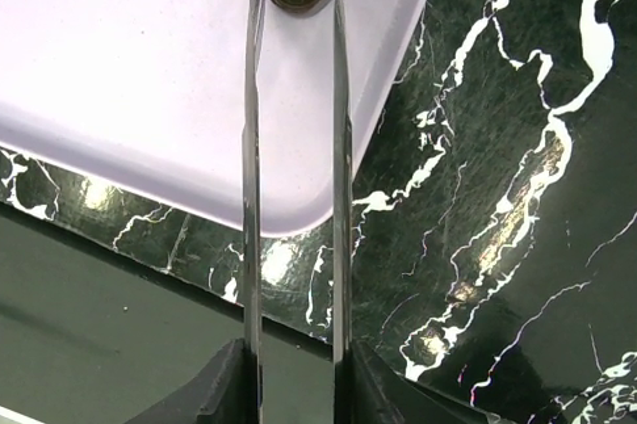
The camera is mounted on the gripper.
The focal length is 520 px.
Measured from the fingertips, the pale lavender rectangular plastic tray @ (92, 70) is 15.6 cm away.
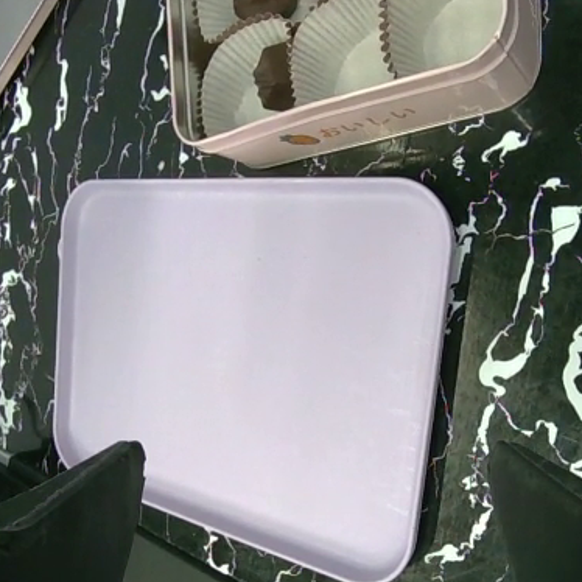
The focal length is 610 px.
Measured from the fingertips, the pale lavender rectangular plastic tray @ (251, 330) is 23.9 cm away.
